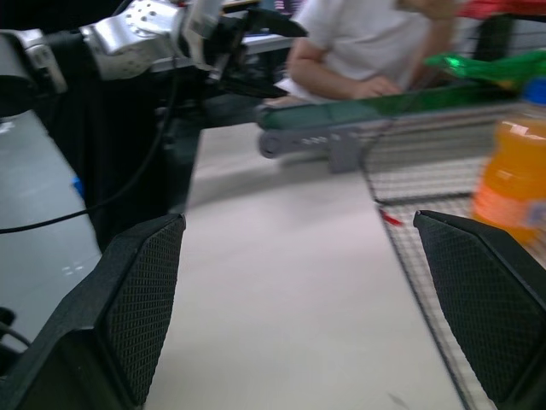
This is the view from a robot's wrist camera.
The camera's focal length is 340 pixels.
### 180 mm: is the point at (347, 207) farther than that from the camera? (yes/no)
yes

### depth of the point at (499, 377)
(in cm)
about 6.6 cm

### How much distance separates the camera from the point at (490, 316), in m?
about 0.068 m

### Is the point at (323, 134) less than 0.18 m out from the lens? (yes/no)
no

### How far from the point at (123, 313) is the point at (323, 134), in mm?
about 407 mm

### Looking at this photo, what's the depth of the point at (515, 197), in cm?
about 29.9 cm

